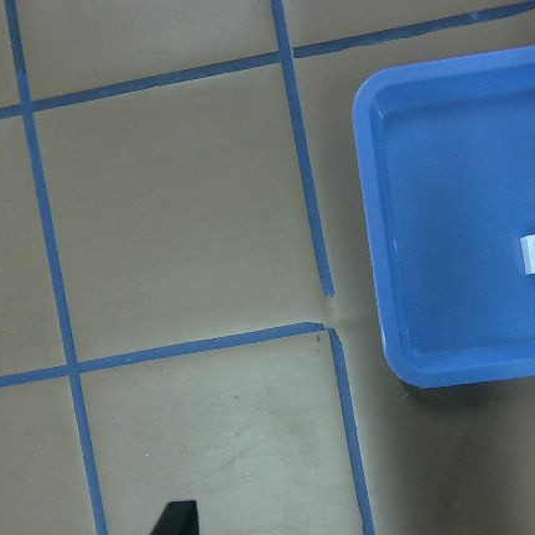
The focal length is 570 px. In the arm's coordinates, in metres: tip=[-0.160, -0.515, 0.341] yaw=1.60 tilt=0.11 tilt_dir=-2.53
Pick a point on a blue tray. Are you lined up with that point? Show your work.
Blue tray: pixel (487, 149)
Spot straight below the gripper: (370, 357)
Error right in the image ~ 0.103 m
Error up in the image ~ 0.182 m
Image right, in the arm's axes = (cos(yaw), sin(yaw)) = (cos(1.60), sin(1.60)) = (-0.029, 1.000)
Image up, in the arm's axes = (-sin(yaw), cos(yaw)) = (-1.000, -0.029)
Move = error right * image right + error up * image up = 0.103 * (-0.029, 1.000) + 0.182 * (-1.000, -0.029) = (-0.185, 0.098) m
Target = tip + move = (-0.160, -0.515) + (-0.185, 0.098) = (-0.345, -0.417) m
Length of the move = sqrt((-0.185)**2 + 0.098**2) = 0.209 m
Lined up (within 0.02 m)? 0.209 >= 0.02, so no
